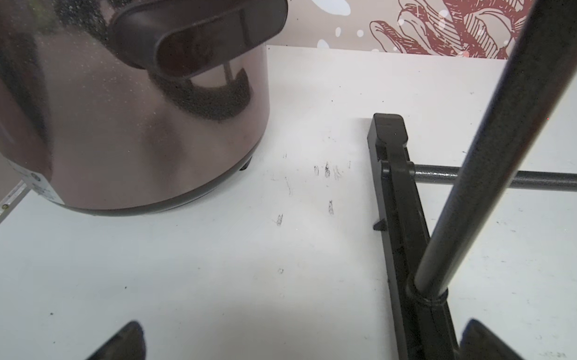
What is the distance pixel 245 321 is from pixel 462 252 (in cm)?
12.3

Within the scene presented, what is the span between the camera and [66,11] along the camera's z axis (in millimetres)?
120

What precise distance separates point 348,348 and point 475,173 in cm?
11.8

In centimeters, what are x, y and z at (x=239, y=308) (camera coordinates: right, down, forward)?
(-2.9, 7.1, 19.5)

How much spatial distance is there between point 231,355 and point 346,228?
0.104 meters

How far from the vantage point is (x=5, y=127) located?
0.160 meters

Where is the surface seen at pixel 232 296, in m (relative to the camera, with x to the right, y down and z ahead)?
(-0.034, 0.066, 0.200)

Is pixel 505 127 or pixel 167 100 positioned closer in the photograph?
pixel 505 127

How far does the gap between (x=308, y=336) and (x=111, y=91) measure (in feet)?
0.516

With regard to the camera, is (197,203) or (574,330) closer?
(574,330)

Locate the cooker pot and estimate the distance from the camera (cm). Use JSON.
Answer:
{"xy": [72, 77], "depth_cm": 13.8}

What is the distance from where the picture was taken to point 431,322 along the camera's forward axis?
16.5 centimetres

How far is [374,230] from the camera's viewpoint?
0.746ft

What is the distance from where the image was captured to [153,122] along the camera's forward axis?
16.5cm

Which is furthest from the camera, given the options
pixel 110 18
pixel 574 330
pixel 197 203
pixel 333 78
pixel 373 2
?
pixel 373 2

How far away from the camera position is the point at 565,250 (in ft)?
0.702

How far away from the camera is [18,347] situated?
185mm

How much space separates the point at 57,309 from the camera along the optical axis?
0.651ft
